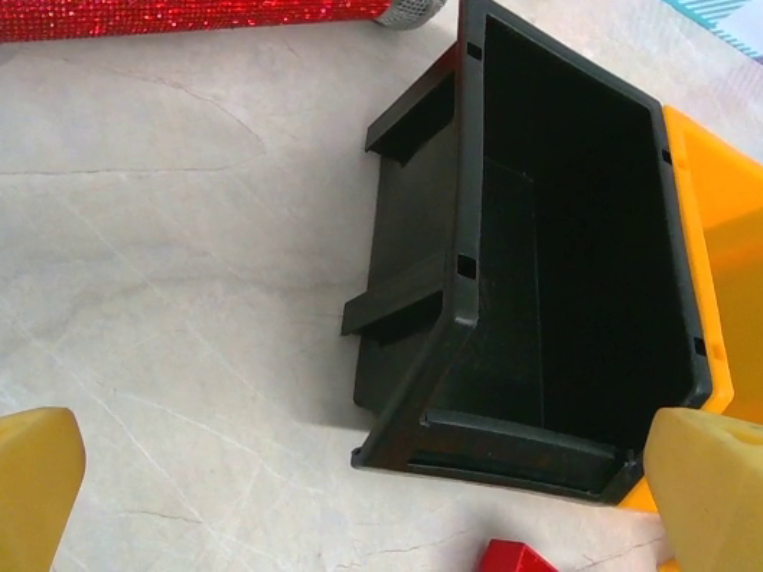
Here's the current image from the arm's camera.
- What is the depth gap between the gripper fingertips and the black bin at (x=426, y=241), along the approach direction only?
(a) 7 cm (b) 4 cm (c) 11 cm
- (c)
- how far left or right do the fingers have to go to be in line with the black bin at (x=426, y=241)
(a) 2 cm left (b) 2 cm right
- (b)
